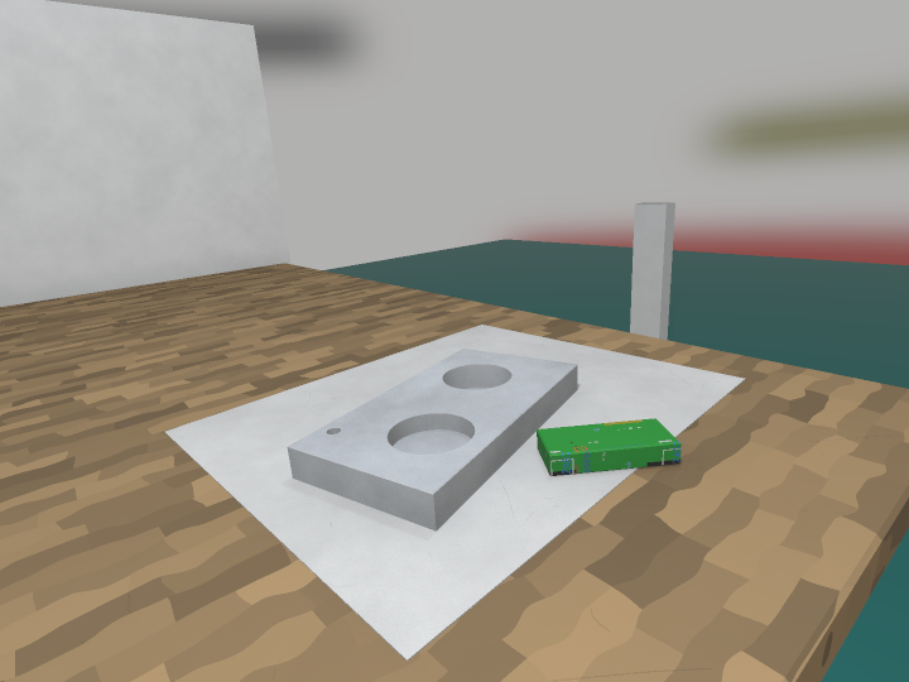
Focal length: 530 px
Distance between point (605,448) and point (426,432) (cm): 9.5 cm
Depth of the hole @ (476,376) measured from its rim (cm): 1.7 cm
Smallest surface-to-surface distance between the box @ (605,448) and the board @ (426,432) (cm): 0.9 cm
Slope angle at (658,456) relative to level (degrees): 90 deg
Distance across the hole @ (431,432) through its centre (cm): 4.4 cm
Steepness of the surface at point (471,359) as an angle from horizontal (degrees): 2 deg
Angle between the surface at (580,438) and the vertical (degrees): 90 deg
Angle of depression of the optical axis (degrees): 17 deg
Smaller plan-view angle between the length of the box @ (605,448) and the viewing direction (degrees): 87 deg
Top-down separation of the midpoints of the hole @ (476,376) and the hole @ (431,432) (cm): 7.9 cm
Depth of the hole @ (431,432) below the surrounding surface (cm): 1.0 cm
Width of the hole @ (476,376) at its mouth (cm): 4.4 cm
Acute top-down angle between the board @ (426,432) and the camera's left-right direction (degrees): 57 deg
